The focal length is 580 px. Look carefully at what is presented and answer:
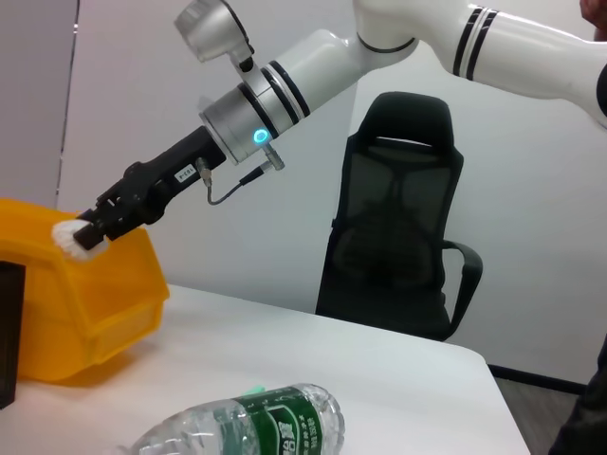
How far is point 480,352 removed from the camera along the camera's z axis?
274.7 centimetres

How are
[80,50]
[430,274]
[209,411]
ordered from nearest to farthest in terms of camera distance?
[209,411]
[80,50]
[430,274]

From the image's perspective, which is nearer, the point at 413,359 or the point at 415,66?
the point at 413,359

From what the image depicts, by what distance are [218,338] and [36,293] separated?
234mm

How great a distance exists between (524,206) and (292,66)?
2.303m

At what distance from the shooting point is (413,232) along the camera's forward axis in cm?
228.3

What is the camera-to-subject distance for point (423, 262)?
2.282 meters

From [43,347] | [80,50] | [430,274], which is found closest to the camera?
[43,347]

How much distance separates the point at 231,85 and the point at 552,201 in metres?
2.175

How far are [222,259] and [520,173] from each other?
2.071 meters

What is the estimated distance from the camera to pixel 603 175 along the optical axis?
2.585 metres

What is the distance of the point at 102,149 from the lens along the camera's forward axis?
82.7cm

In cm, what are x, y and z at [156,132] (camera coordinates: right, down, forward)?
(-19.9, -13.9, 82.1)

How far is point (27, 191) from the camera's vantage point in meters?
0.774

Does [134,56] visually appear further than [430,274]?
No

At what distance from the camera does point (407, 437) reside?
0.504 meters

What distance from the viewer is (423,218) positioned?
2.278 metres

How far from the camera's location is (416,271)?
2.286 meters

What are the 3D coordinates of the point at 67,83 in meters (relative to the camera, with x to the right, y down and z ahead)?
(-0.318, -0.203, 0.809)

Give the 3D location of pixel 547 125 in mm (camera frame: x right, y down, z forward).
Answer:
(1091, -457, 2543)

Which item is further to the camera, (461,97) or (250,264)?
(461,97)

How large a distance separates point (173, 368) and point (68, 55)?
19.09 inches

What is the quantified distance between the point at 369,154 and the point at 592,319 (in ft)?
4.459
